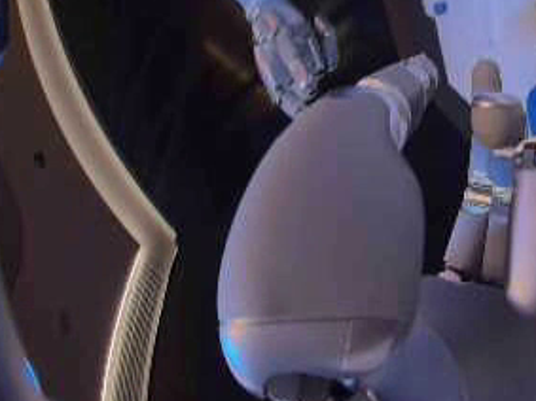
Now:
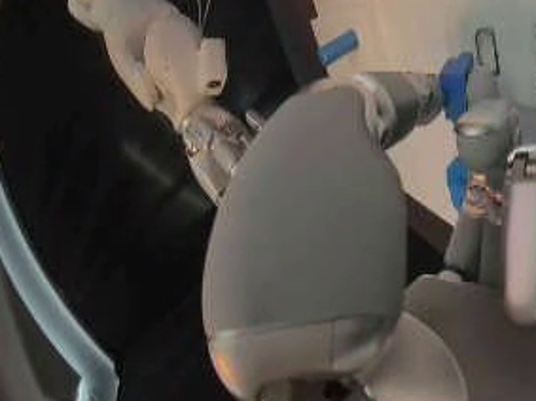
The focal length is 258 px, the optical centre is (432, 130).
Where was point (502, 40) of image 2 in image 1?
out of view
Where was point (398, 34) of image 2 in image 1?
out of view
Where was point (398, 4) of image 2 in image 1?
out of view
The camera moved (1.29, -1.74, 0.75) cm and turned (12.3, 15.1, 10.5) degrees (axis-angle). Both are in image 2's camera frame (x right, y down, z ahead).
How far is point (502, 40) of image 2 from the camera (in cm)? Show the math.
Match in image 1: out of view, so can't triangulate
Depth by eye ≈ 13.4 cm
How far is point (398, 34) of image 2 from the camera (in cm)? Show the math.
Match in image 1: out of view, so can't triangulate
Depth by eye ≈ 20.3 cm
